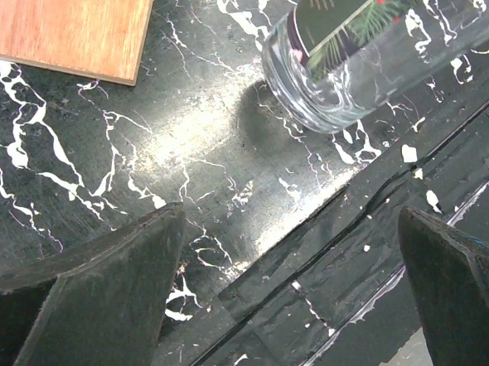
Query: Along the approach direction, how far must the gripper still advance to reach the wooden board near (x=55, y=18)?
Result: ~18.9 cm
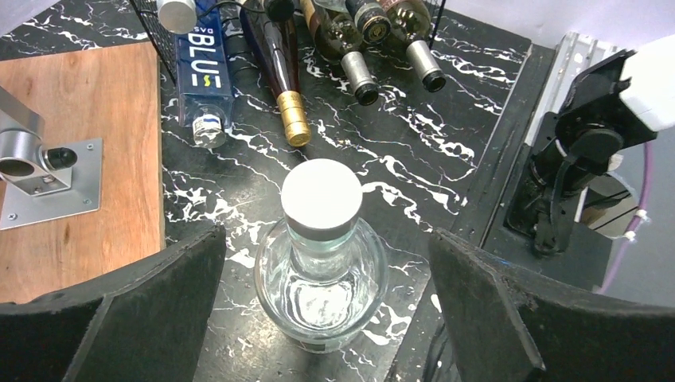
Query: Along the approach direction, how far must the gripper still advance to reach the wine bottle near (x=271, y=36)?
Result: ~35.7 cm
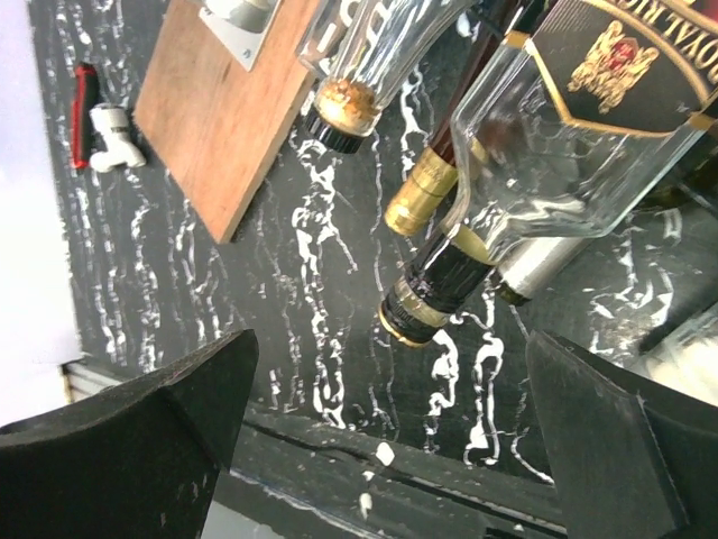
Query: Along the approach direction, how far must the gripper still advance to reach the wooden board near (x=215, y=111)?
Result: ~36.9 cm
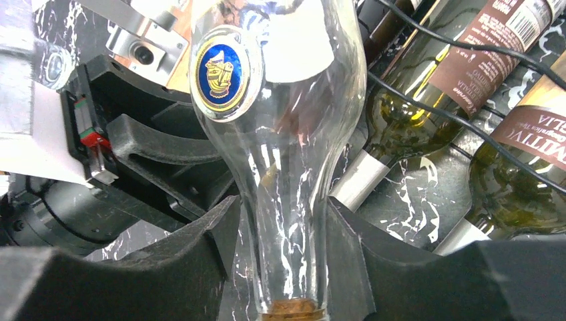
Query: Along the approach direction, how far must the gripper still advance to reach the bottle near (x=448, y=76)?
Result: ~8.5 cm
